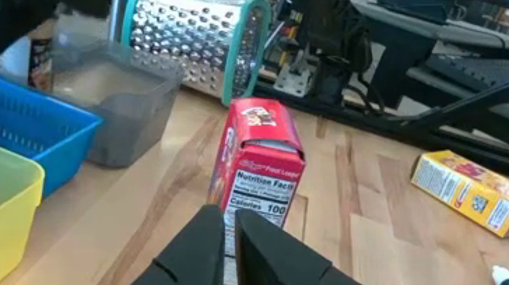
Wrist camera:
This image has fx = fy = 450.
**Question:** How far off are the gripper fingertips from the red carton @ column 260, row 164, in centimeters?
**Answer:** 15.9 centimeters

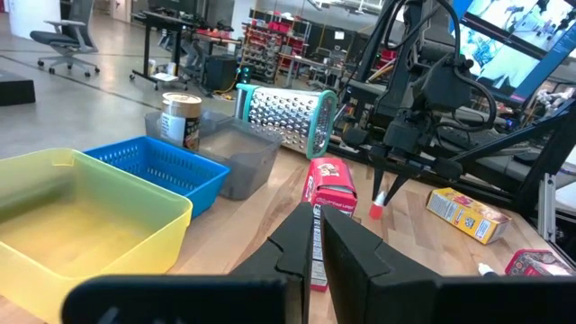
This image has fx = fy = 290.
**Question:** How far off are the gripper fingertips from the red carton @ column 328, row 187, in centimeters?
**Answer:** 17.3 centimeters

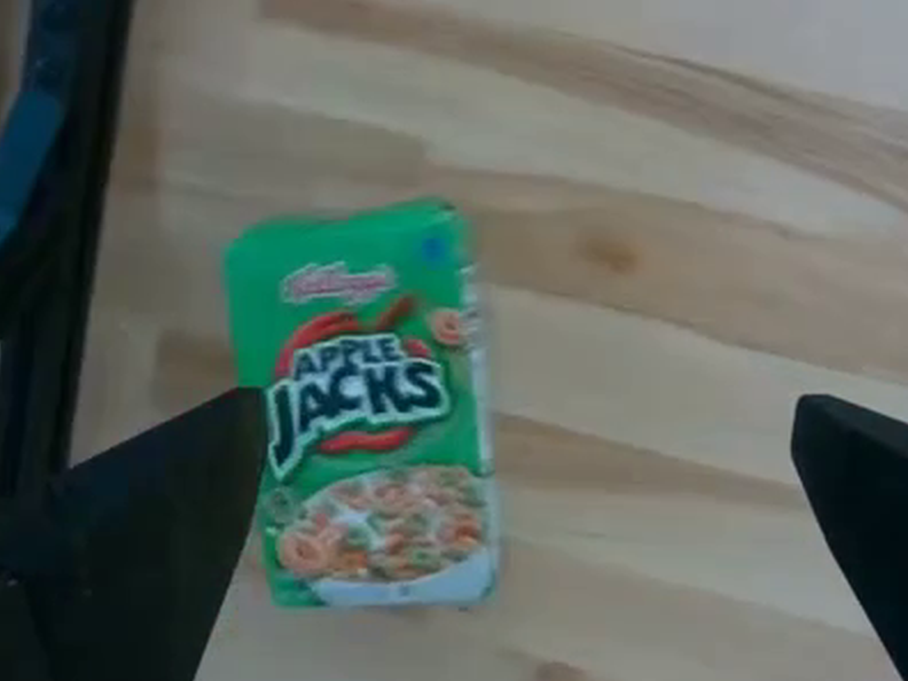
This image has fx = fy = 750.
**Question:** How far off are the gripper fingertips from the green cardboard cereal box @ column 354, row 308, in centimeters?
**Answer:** 12.7 centimeters

